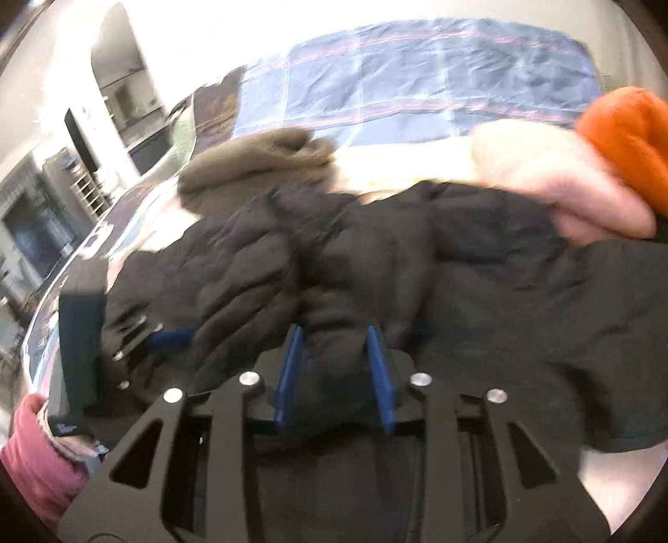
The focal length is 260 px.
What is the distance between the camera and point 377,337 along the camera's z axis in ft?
0.35

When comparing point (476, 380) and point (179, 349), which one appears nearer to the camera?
point (476, 380)

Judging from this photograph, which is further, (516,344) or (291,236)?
(291,236)

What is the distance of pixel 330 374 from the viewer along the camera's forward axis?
0.13m

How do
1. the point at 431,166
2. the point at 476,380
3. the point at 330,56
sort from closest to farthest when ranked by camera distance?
the point at 476,380 → the point at 431,166 → the point at 330,56

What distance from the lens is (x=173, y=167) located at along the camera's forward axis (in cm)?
125.8

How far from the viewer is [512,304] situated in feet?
0.51

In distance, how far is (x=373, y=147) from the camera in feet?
1.98

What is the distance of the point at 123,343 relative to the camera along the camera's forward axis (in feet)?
0.54

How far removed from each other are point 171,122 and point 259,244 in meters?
1.64

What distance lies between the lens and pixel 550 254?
0.501ft

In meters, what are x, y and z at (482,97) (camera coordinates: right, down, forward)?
(0.470, -0.541, 0.596)

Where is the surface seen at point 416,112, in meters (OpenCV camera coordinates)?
(0.254, -0.486, 0.684)

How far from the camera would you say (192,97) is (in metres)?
1.05

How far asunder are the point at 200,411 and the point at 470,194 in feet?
0.82

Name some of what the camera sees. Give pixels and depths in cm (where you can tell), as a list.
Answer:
- black jacket (375,259): 18.2 cm
- pink sleeve (37,455)

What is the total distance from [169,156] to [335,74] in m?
1.13

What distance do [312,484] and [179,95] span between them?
196.6 centimetres
